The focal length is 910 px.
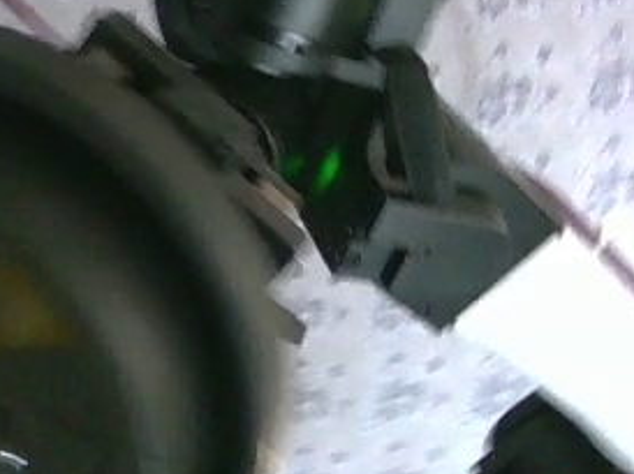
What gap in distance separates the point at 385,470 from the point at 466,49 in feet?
1.270

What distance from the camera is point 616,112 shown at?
0.758 meters

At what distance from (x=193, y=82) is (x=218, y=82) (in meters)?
0.067

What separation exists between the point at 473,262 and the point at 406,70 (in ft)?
0.213

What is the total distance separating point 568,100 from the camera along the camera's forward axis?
759 mm

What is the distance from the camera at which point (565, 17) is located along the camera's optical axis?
742mm

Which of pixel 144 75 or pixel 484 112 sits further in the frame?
pixel 484 112

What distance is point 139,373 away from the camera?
0.094 metres

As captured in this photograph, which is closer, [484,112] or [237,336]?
[237,336]

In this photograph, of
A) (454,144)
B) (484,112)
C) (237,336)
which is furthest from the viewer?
(484,112)

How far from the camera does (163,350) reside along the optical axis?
0.318 feet

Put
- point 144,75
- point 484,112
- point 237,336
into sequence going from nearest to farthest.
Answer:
1. point 237,336
2. point 144,75
3. point 484,112

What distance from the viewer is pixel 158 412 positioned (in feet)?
0.315

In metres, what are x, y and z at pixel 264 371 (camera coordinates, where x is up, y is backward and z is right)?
(-0.015, -0.102, -0.006)

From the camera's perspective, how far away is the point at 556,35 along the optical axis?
747 millimetres

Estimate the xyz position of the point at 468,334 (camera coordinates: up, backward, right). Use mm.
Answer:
(-35, -345, 54)

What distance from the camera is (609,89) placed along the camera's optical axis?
2.473 ft

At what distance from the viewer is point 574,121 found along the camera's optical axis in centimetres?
76.3

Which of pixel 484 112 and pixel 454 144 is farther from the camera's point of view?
pixel 484 112

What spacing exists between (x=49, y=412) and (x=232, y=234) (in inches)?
1.10

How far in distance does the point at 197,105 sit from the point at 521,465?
1.171 ft

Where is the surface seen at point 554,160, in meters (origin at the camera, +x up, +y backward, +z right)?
(0.063, -0.774, 0.190)

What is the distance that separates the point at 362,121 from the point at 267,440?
0.190 meters
